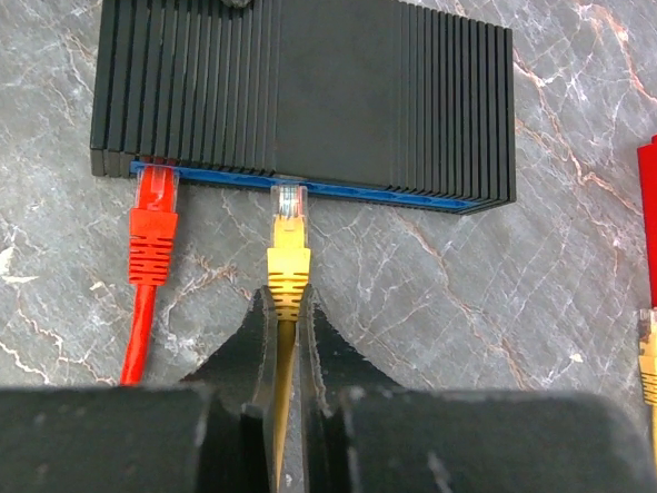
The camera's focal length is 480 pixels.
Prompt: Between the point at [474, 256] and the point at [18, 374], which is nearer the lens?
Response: The point at [18, 374] is nearer the lens.

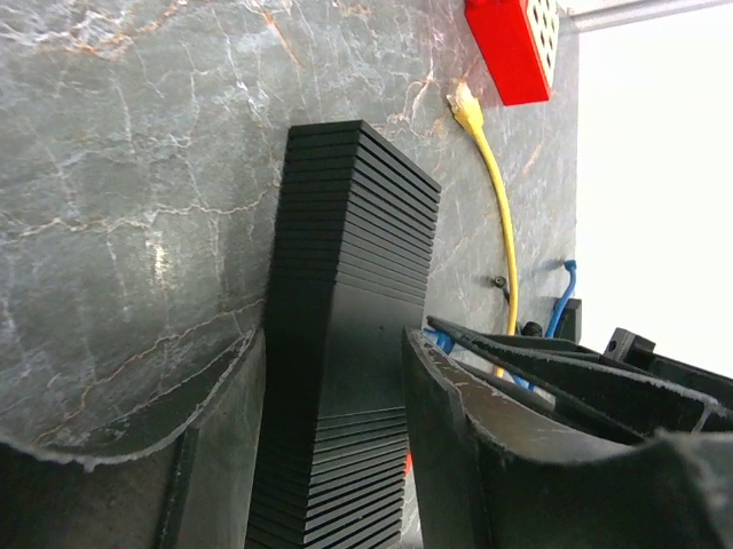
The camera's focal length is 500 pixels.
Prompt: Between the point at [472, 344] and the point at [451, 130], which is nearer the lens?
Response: The point at [472, 344] is nearer the lens.

